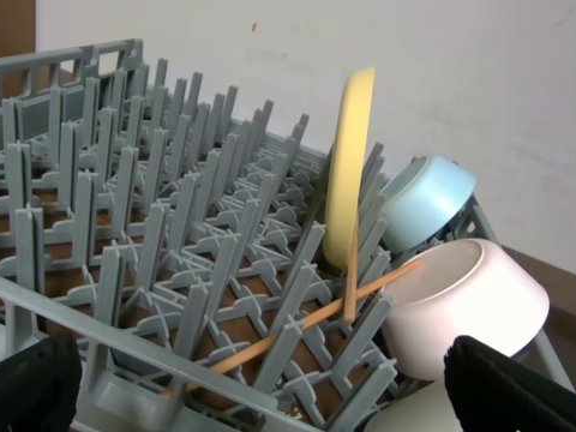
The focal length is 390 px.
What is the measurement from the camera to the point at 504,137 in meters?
0.56

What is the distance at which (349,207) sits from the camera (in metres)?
0.29

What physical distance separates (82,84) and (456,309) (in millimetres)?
461

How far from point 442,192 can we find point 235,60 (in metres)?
0.36

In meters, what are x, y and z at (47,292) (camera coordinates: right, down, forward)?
(-0.179, 0.057, 0.277)

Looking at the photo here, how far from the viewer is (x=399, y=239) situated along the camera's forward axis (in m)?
0.41

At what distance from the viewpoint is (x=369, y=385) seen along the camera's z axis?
0.22 m

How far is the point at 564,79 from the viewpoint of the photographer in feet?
1.69

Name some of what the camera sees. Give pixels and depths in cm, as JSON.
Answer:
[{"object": "rack", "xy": [34, 240], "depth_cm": 22.0}]

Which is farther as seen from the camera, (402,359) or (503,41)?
(503,41)

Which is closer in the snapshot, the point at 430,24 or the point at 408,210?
the point at 408,210

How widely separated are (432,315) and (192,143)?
14.01 inches

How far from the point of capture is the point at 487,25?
0.50 meters

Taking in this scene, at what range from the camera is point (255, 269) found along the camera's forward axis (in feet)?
1.19

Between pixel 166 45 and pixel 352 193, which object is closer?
pixel 352 193

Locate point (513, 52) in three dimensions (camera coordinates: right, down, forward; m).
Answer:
(0.287, -0.209, 0.512)

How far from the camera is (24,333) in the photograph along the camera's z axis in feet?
0.57

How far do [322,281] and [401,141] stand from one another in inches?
12.32
